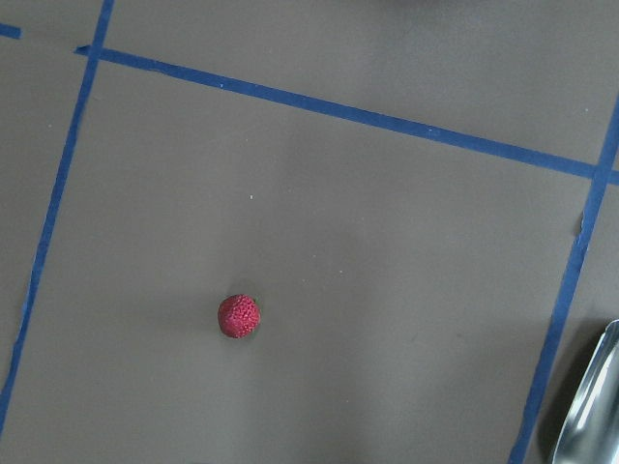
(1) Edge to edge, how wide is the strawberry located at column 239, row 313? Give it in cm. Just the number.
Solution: 3.0
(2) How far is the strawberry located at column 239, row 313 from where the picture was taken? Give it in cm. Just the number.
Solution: 32.1
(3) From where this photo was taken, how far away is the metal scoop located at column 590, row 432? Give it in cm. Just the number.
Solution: 30.1
